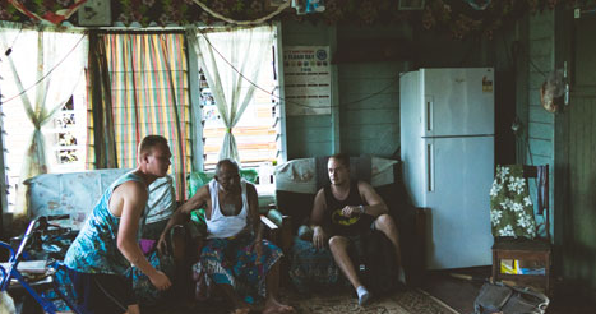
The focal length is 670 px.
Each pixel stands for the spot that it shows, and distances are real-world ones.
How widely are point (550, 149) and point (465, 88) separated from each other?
2.77 ft

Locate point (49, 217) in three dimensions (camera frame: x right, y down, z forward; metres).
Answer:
(-1.65, 0.41, 4.65)

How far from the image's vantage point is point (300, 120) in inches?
238

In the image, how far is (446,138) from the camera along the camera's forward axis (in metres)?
5.48

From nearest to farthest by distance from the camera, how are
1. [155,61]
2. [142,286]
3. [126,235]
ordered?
[126,235] < [142,286] < [155,61]

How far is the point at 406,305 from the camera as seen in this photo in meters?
4.73

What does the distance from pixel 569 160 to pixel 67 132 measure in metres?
4.04

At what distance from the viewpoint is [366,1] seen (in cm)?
594

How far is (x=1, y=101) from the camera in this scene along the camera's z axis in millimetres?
5451

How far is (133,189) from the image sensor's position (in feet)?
11.9

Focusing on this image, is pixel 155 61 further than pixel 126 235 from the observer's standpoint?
Yes

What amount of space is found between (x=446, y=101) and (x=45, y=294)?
328 centimetres

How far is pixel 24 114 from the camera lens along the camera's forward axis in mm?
5528

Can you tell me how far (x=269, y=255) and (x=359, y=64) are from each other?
84.2 inches

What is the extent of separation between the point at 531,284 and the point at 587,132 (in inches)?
45.9

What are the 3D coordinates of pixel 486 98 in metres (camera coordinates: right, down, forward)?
(1.57, -0.48, 5.52)

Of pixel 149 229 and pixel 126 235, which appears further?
pixel 149 229

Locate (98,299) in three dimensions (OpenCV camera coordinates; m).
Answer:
(-1.17, 0.84, 4.09)

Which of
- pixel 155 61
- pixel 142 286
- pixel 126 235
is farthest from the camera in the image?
pixel 155 61

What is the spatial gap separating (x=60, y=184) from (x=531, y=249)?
3649 mm

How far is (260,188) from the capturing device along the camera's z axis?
6006mm

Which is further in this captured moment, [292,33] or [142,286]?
[292,33]

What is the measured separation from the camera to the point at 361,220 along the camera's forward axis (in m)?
5.22
